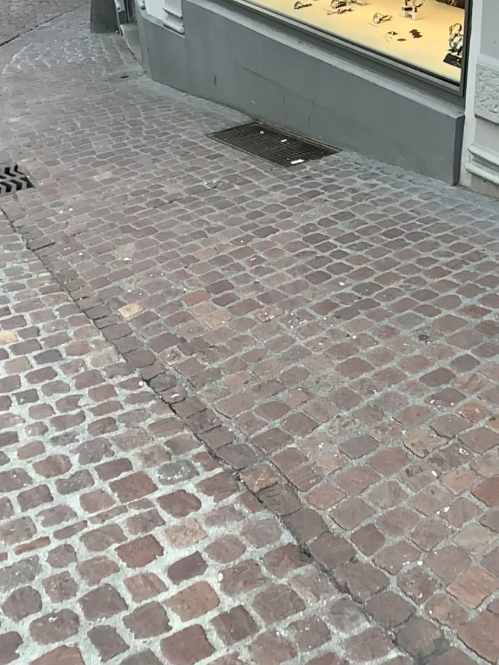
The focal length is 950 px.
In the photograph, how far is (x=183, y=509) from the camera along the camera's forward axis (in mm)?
2464

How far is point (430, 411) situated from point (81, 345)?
4.17 ft

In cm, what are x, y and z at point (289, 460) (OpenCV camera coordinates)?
(11, 35, 261)

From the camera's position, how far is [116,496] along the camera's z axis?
2526 millimetres

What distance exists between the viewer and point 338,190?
14.1ft

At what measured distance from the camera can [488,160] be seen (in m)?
3.92

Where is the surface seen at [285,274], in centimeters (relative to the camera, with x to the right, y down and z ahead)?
(13, -22, 360)

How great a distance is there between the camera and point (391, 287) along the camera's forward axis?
11.0ft

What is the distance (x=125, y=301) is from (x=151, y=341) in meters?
0.36

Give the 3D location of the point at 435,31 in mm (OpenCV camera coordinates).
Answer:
(942, -1525, 4691)

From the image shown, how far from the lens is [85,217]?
440 centimetres

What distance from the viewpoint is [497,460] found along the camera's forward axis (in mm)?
2449

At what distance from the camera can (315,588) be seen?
217cm

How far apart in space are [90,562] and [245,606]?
41 centimetres

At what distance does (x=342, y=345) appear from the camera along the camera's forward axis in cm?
308
